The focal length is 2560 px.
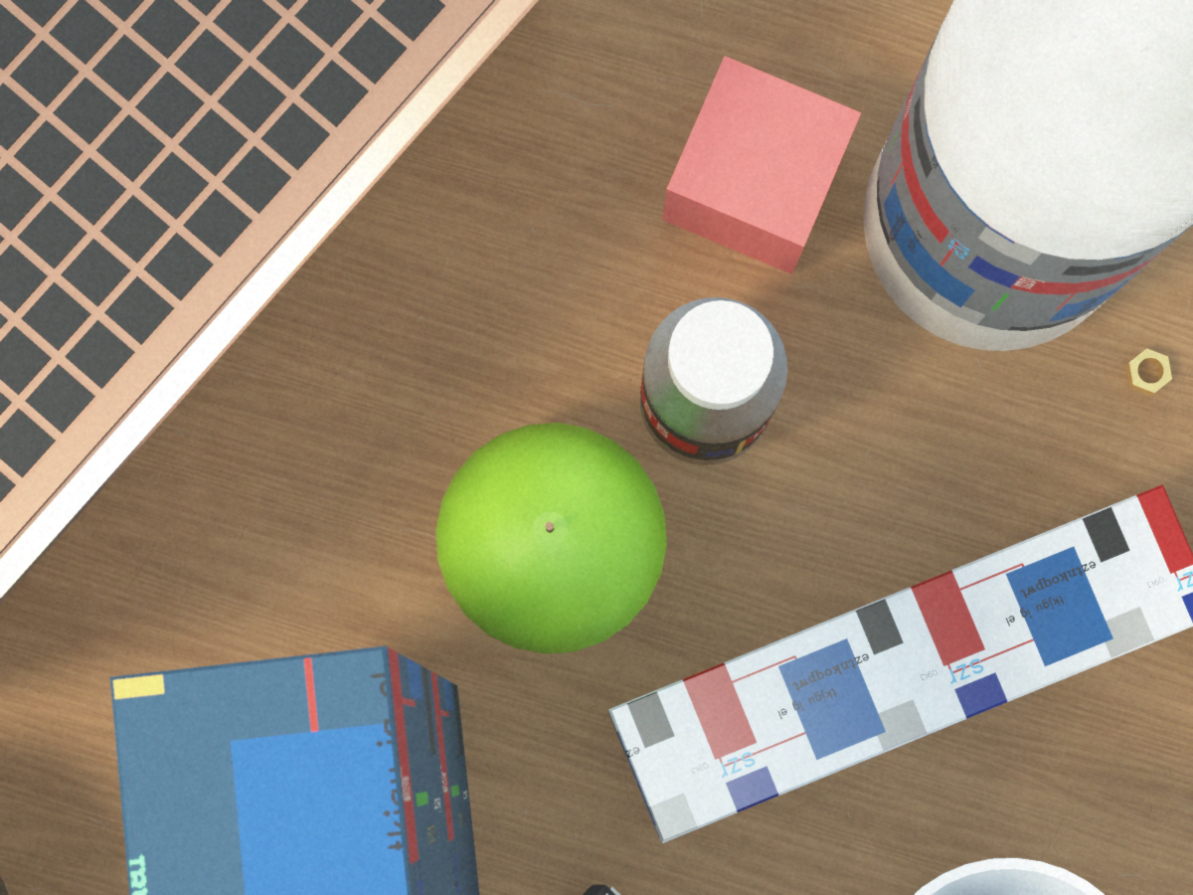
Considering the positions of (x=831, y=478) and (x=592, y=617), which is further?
(x=831, y=478)

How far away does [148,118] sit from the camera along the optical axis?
83.6 centimetres

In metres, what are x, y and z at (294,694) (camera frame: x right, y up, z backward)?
(-0.063, -0.051, -0.532)

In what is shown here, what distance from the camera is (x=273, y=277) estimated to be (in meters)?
0.637

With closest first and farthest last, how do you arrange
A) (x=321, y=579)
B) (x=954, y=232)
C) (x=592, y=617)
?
(x=954, y=232) < (x=592, y=617) < (x=321, y=579)

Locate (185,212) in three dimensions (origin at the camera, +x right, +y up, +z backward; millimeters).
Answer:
(-134, 76, -833)

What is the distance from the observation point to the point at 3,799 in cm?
82.2

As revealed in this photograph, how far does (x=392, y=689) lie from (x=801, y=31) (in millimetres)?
385

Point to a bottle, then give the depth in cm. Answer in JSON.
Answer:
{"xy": [712, 380], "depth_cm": 73.9}

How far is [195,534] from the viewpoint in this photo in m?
0.833

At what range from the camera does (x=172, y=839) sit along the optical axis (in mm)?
528

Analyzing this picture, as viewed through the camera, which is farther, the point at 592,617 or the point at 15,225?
the point at 15,225

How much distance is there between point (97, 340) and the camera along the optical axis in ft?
2.714

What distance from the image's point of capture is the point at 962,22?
622 millimetres

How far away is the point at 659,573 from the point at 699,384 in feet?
0.259

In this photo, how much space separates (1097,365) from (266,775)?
39.9 centimetres

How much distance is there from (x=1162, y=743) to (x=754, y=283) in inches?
7.83

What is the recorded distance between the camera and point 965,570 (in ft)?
2.605

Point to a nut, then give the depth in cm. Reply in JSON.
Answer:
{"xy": [1159, 363], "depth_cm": 83.5}
